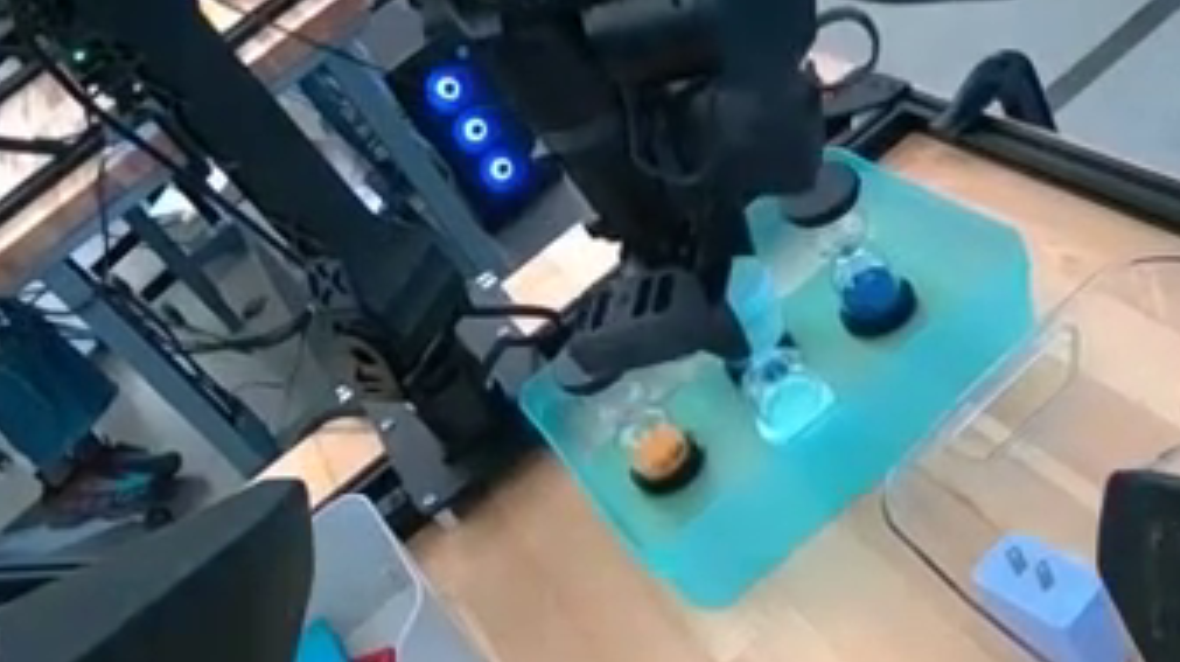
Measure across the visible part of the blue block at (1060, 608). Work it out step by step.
True size ≈ 6.9 cm
Edge pixels: (988, 550), (1125, 660)
Size in pixels = sqrt((1125 - 988)^2 + (660 - 550)^2) = 176 px
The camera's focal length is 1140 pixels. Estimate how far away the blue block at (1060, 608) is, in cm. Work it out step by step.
Distance = focal length * true size / size in pixels = 1140 * 6.9 / 176 = 44.7 cm
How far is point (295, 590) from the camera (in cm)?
10.4
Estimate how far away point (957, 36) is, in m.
2.427
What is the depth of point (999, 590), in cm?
44.6
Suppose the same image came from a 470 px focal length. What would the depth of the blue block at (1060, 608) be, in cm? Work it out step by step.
Distance = focal length * true size / size in pixels = 470 * 6.9 / 176 = 18.4 cm
